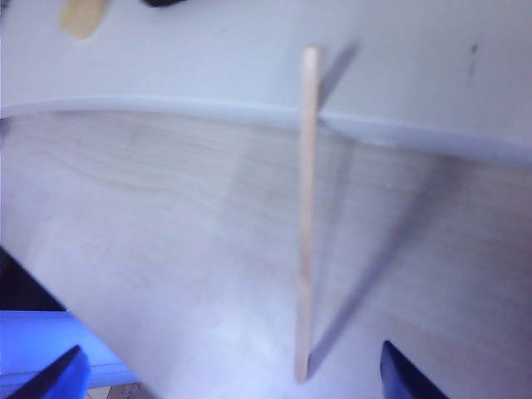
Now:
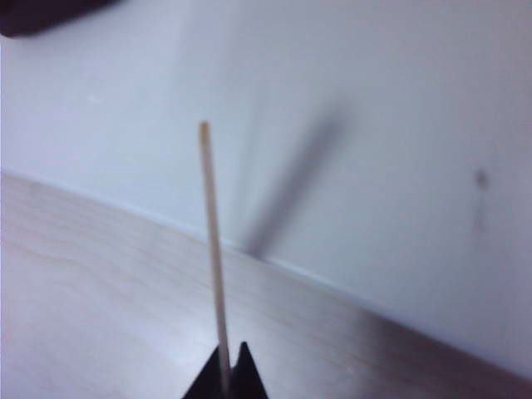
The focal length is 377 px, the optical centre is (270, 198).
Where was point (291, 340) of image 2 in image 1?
[352, 214]
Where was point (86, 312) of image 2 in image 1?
[190, 218]
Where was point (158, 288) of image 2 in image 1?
[249, 194]
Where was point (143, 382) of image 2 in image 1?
[237, 259]
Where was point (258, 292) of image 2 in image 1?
[327, 186]
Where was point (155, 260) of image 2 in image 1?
[246, 175]
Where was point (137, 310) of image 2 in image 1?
[232, 211]
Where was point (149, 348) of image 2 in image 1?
[241, 235]
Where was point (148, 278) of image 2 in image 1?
[241, 188]
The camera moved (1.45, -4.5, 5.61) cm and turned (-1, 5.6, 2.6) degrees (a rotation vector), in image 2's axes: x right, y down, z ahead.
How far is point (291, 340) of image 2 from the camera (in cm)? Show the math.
Same point in image 1: (352, 214)
Lens distortion: small
Without the rotation = (352, 214) rotated by (1, -5.6, -2.6) degrees = (315, 204)
Shift in y = 204 − 340 = -136 px
Pixels from centre = 204 − 198 = 6 px
Depth = (focal length × move down − pixels from centre × move ahead) ÷ shift = (377 × (-4.5) − 6 × 5.61) ÷ (-136) = (-1696.5 − 33.66) ÷ (-136) = -1730.16 ÷ (-136) = 12.7 cm
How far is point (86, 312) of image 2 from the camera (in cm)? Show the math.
Same point in image 1: (190, 218)
Lens distortion: small
Without the rotation = (190, 218) rotated by (1, -5.6, -2.6) degrees = (152, 216)
Shift in y = 216 − 312 = -96 px
Pixels from centre = 216 − 198 = 18 px
Depth = (focal length × move down − pixels from centre × move ahead) ÷ shift = (377 × (-4.5) − 18 × 5.61) ÷ (-96) = (-1696.5 − 100.98) ÷ (-96) = -1797.48 ÷ (-96) = 18.7 cm
